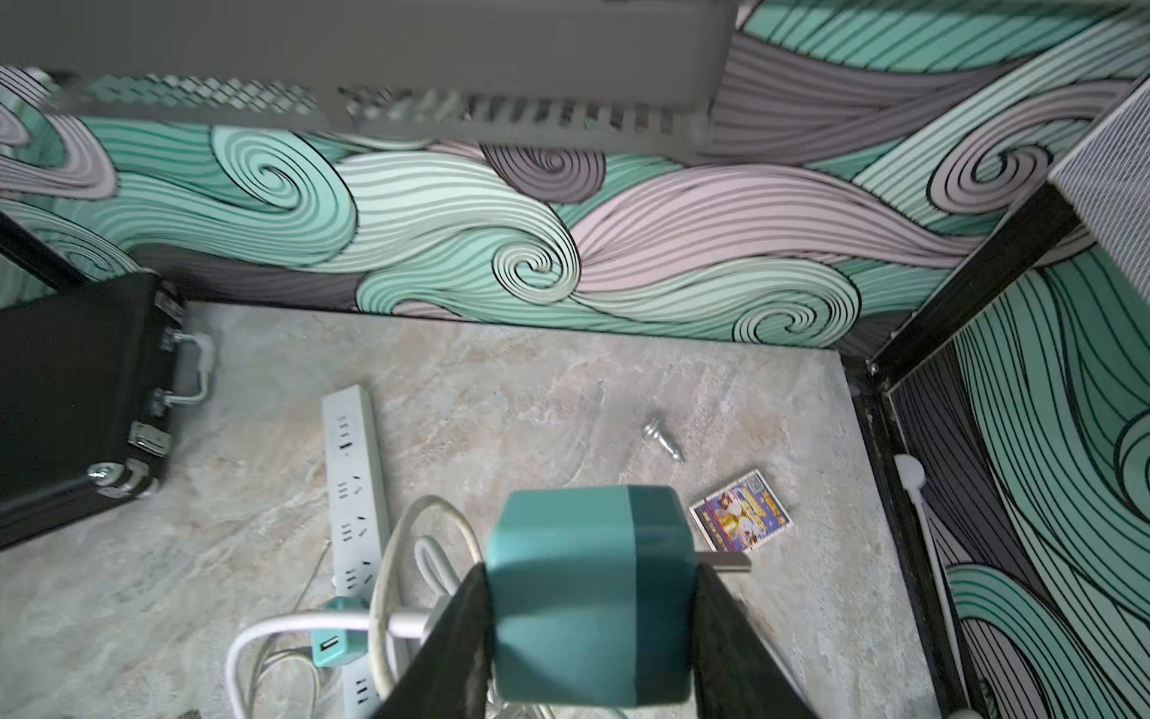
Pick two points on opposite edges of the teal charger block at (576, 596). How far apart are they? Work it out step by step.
True size ≈ 4.1 cm
Edges: (491, 596), (692, 596)
Size in the image = 692 - 491 = 201 px
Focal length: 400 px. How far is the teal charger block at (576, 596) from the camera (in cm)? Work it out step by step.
Distance = focal length · true size / size in the image = 400 · 4.1 / 201 = 8.2 cm
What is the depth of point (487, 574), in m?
0.085
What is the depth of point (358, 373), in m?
0.520
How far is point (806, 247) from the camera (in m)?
0.445
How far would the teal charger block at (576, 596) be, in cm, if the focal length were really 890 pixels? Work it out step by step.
Distance = focal length · true size / size in the image = 890 · 4.1 / 201 = 18.2 cm
